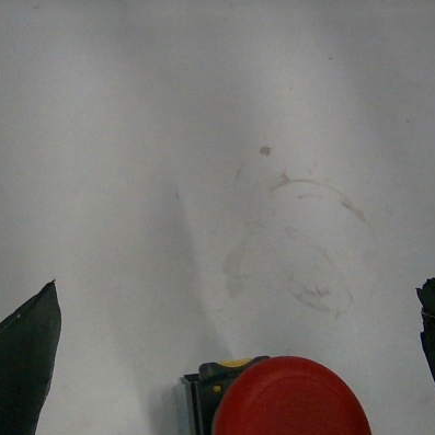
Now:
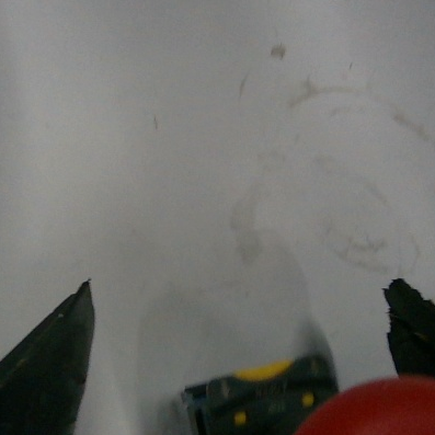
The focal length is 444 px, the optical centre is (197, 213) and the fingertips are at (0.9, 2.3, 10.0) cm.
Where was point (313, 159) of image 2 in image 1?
[284, 228]
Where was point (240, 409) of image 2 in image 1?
[217, 383]
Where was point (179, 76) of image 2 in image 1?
[194, 162]
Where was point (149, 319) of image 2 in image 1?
[161, 331]
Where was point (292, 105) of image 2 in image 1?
[271, 189]
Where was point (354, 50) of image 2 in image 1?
[318, 154]
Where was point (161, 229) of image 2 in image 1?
[173, 269]
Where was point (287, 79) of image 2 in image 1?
[270, 170]
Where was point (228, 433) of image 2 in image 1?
[209, 397]
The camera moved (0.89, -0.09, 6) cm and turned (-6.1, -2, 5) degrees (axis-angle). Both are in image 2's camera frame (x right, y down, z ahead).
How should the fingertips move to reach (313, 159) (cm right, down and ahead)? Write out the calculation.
Same point in image 1: (284, 228)
Lens distortion: small, but there's too little parallax to triangulate reliably
Depth ≈ 14.2 cm
Right of the camera = (x - centre x) × depth / focal length = (313 - 197) × 14.2 / 444 = 3.7 cm
Down from the camera = (y - centre y) × depth / focal length = (159 - 213) × 14.2 / 444 = -1.7 cm
Offset = (right, down, depth) - fingertips = (3.7, -1.7, 14.2) - (0.9, 2.3, 10.0) = (2.8, -4.0, 4.2) cm
Between the fingers? no
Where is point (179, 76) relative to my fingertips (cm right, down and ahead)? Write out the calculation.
Same point in image 1: (194, 162)
Lens distortion: small
Without the rotation = (194, 162) rotated by (6.1, 2, -5) degrees = (203, 113)
Parallax in y = 113 - 76 = 37 px
Pixels from centre = 113 - 213 = -100 px
Depth = (focal length × move down - pixels from centre × move ahead) / parallax = (444 × (-0.09) - (-100) × 6) / 37 = (-39.96 - (-600)) / 37 = 560.04 / 37 = 15.1 cm
Right of the camera = (x - centre x) × depth / focal length = (179 - 197) × 15.1 / 444 = -0.6 cm
Down from the camera = (y - centre y) × depth / focal length = (76 - 213) × 15.1 / 444 = -4.7 cm
Offset = (right, down, depth) - fingertips = (-0.6, -4.7, 15.1) - (0.9, 2.3, 10.0) = (-1.5, -7.0, 5.1) cm
Between the fingers? no
